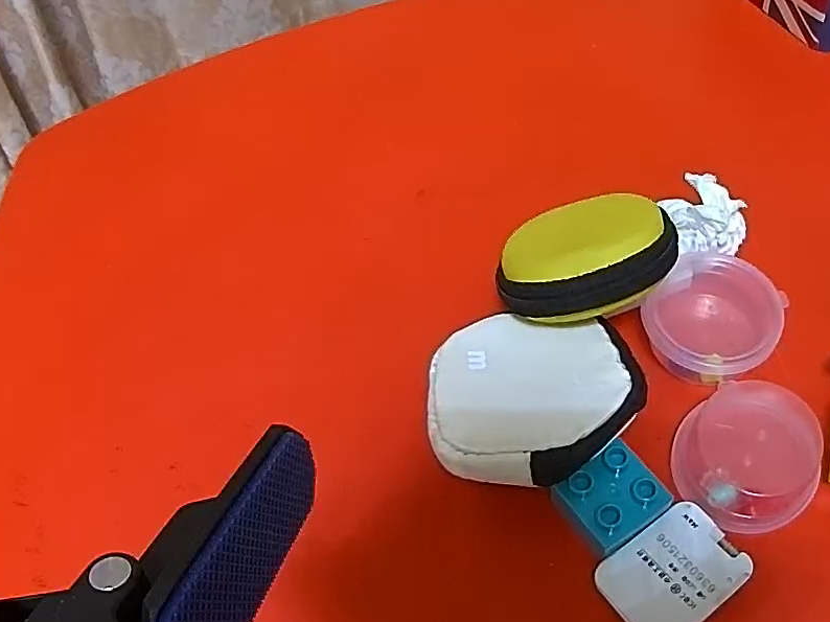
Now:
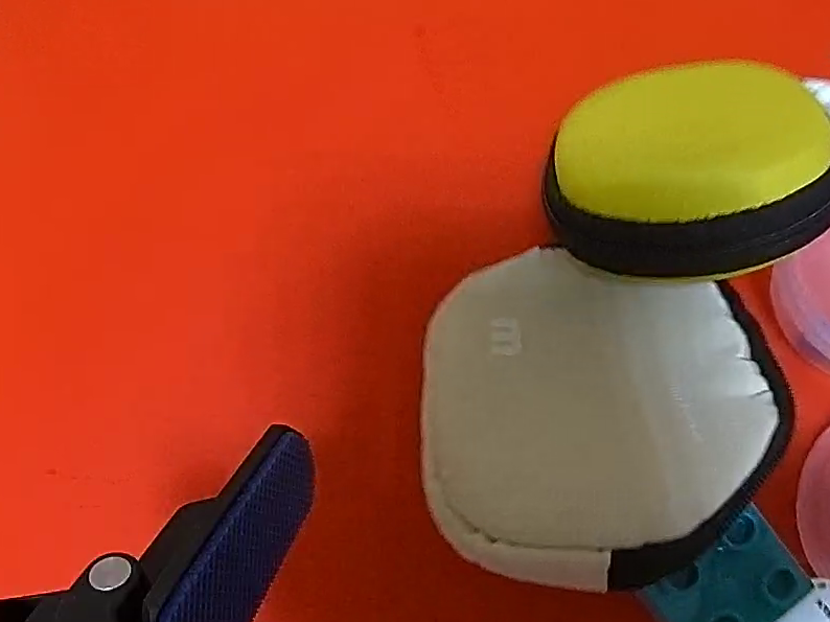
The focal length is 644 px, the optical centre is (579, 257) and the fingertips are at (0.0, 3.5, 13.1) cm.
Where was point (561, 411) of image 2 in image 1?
[507, 391]
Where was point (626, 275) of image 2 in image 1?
[541, 317]
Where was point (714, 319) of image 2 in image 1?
[600, 342]
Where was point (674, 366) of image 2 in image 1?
[574, 366]
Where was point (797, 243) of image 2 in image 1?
[636, 288]
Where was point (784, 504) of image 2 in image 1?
[655, 451]
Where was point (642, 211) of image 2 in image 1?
[541, 276]
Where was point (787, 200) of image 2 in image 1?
[629, 265]
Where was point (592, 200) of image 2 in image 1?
[515, 274]
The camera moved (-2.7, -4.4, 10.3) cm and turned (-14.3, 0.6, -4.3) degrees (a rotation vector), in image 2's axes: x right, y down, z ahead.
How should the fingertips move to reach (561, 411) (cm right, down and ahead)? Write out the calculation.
Same point in image 1: (507, 391)
Lens distortion: small
Corrected for the turn = (507, 391) rotated by (14.3, -0.6, 4.3) degrees = (498, 223)
Disparity in y = 223 − 411 = -188 px
Pixels from centre = 223 − 257 = -34 px
Depth = (focal length × move down − pixels from centre × move ahead) ÷ disparity = (644 × (-4.4) − (-34) × 10.3) ÷ (-188) = (-2833.6 − (-350.2)) ÷ (-188) = -2483.4 ÷ (-188) = 13.2 cm
Right of the camera = (x − centre x) × depth ÷ focal length = (561 − 579) × 13.2 ÷ 644 = -0.4 cm
Down from the camera = (y − centre y) × depth ÷ focal length = (411 − 257) × 13.2 ÷ 644 = 3.2 cm
From the fingertips = (right, down, depth) − fingertips = (-0.4, 3.2, 13.2) − (0.0, 3.5, 13.1) = (-0.4, -0.3, 0.1) cm
Would the fingertips close on that exact spot? yes
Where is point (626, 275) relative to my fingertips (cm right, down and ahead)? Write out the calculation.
Same point in image 1: (541, 317)
Lens distortion: small
Corrected for the turn = (541, 317) rotated by (14.3, -0.6, 4.3) degrees = (536, 152)
Disparity in y = 152 − 275 = -123 px
Pixels from centre = 152 − 257 = -105 px
Depth = (focal length × move down − pixels from centre × move ahead) ÷ disparity = (644 × (-4.4) − (-105) × 10.3) ÷ (-123) = (-2833.6 − (-1081.5)) ÷ (-123) = -1752.1 ÷ (-123) = 14.2 cm
Right of the camera = (x − centre x) × depth ÷ focal length = (626 − 579) × 14.2 ÷ 644 = 1.0 cm
Down from the camera = (y − centre y) × depth ÷ focal length = (275 − 257) × 14.2 ÷ 644 = 0.4 cm
From the fingertips = (right, down, depth) − fingertips = (1.0, 0.4, 14.2) − (0.0, 3.5, 13.1) = (1.0, -3.1, 1.1) cm
Would the fingertips close on that exact spot? no
